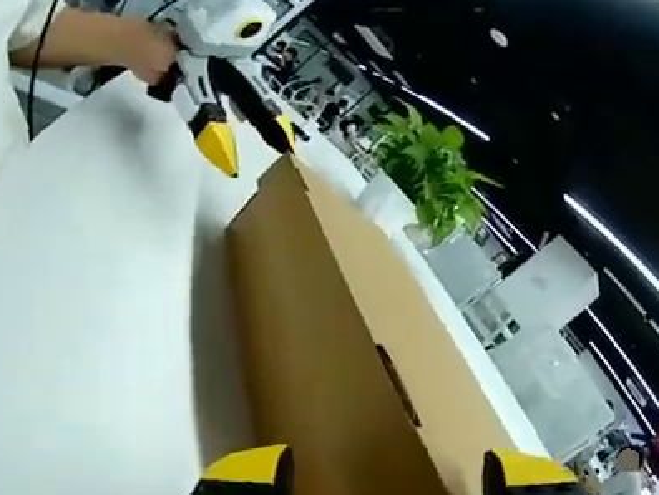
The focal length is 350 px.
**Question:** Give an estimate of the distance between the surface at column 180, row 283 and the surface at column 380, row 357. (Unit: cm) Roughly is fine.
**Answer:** 15 cm

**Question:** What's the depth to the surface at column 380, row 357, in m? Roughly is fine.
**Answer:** 0.14 m

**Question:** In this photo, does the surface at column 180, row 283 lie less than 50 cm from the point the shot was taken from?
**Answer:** yes

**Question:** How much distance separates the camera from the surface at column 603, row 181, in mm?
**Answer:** 2801 mm

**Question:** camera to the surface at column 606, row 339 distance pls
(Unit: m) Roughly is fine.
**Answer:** 4.23 m

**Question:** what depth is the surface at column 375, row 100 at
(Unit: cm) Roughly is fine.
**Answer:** 541 cm

